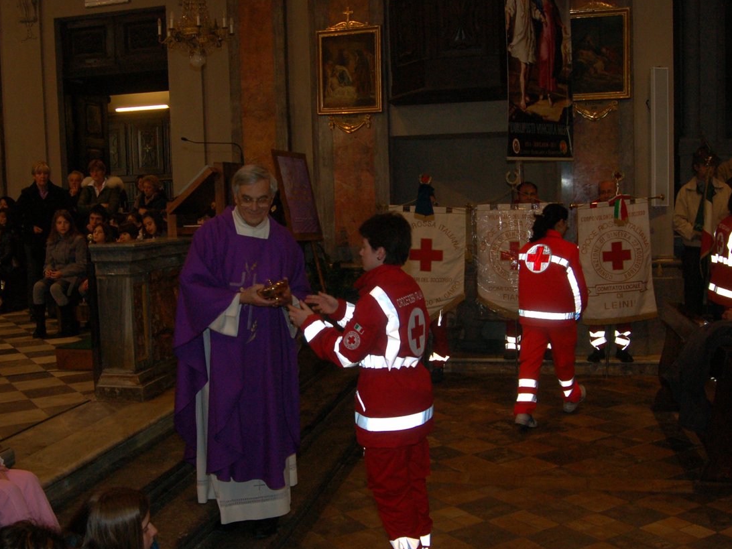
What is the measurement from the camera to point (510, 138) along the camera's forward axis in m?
7.80

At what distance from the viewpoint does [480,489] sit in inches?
195

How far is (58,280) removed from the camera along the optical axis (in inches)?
308

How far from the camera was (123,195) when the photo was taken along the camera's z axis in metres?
9.68

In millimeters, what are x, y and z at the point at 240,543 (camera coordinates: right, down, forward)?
(-639, 1373, 3921)

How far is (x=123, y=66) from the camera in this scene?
466 inches

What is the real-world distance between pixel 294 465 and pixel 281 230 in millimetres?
1265

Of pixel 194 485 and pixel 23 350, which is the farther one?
pixel 23 350

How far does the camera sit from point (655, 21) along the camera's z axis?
28.6ft

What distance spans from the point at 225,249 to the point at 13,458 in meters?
1.47

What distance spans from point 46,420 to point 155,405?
2.19 ft

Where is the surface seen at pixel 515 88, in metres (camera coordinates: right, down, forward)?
(1.50, -1.86, 7.82)

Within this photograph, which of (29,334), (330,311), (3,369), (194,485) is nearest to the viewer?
(330,311)

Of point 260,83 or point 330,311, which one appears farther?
point 260,83

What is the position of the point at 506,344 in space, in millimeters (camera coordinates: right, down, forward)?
(1524, 760, 8494)

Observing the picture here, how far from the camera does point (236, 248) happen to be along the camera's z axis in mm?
3895

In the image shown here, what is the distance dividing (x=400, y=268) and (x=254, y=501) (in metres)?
1.42

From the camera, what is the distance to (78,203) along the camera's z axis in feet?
31.7

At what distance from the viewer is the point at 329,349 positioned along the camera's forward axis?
3.36 m

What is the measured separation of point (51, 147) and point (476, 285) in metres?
7.48

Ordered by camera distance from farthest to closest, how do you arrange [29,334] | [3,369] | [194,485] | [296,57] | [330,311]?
[296,57] > [29,334] > [3,369] > [194,485] > [330,311]

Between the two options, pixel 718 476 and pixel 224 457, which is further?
pixel 718 476

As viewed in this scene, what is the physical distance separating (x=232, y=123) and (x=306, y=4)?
189 centimetres
